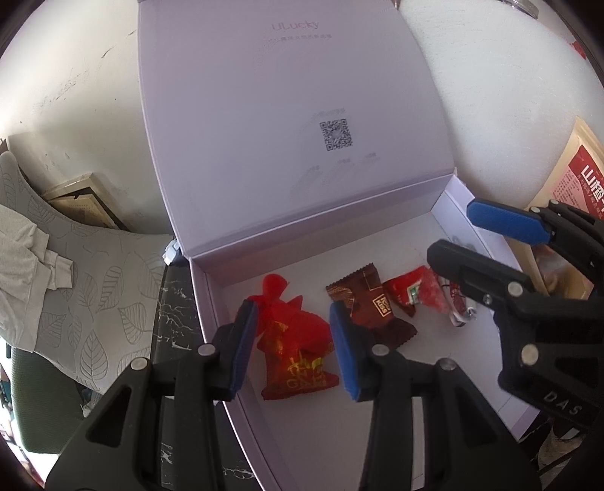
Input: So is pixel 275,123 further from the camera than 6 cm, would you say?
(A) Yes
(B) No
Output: A
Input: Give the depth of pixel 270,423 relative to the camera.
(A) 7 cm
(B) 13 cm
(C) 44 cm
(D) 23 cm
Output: B
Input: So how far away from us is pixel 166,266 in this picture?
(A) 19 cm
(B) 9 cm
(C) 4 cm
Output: A
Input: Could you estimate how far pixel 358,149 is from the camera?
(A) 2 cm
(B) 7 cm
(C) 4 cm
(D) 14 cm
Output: D
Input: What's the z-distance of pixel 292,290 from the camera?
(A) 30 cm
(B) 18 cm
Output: B
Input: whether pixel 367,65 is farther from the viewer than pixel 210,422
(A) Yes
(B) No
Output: A
